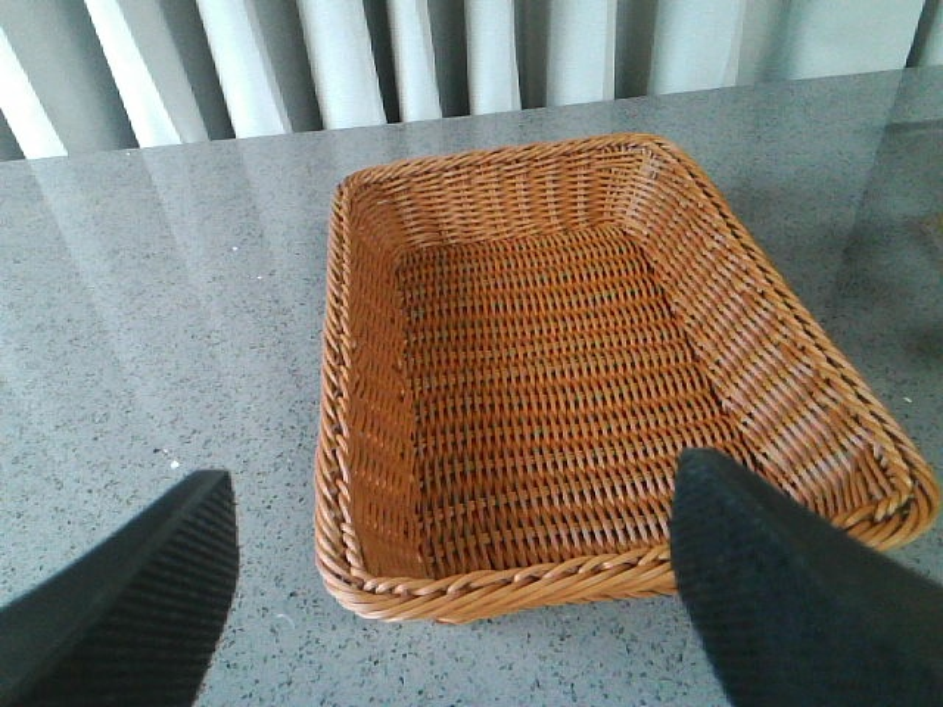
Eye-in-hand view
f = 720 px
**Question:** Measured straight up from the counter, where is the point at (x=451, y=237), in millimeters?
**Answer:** 15 mm

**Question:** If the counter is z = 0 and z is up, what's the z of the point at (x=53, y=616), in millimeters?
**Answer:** 242 mm

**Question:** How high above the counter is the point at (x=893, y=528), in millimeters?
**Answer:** 64 mm

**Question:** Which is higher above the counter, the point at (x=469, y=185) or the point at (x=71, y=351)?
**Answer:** the point at (x=469, y=185)

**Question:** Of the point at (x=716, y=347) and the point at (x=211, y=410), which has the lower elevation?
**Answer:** the point at (x=211, y=410)

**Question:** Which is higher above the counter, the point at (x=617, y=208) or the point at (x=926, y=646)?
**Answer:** the point at (x=926, y=646)

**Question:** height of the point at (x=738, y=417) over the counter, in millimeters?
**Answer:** 16 mm

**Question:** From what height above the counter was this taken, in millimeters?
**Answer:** 305 mm

